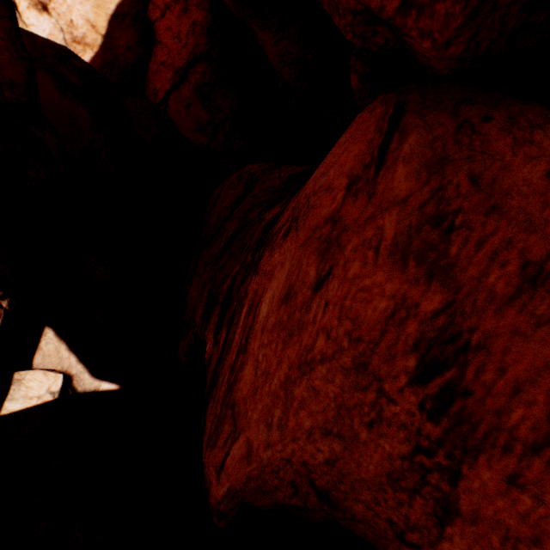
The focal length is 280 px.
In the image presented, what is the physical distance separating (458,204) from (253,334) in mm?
2301

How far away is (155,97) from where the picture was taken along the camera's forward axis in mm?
15992

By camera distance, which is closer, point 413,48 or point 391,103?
point 413,48

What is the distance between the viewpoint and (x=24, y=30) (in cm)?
697

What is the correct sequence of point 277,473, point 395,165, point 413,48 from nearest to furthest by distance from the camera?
point 413,48 → point 395,165 → point 277,473

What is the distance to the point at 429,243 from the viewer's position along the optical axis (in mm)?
2236

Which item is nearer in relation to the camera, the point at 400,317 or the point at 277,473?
the point at 400,317

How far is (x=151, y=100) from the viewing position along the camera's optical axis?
53.1ft

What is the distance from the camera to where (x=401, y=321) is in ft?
7.36

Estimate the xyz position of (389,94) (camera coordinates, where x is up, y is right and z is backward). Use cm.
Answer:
(188, 120, -287)

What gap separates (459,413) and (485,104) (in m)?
2.58

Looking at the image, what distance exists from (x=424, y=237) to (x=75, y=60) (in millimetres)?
9706

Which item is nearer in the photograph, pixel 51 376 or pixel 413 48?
pixel 413 48

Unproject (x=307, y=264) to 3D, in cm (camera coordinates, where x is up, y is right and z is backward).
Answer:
(11, 34, -289)

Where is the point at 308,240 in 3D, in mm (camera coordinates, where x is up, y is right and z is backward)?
(379, 370, -2994)

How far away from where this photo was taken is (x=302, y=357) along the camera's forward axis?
2625 millimetres

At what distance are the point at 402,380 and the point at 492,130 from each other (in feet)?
7.20

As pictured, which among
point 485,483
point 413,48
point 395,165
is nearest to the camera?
point 485,483

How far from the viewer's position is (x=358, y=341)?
2396 mm

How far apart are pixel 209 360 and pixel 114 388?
8.91ft

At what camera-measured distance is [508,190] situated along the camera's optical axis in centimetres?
208

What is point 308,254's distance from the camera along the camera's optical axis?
9.62 ft

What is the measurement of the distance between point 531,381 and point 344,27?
3.10m
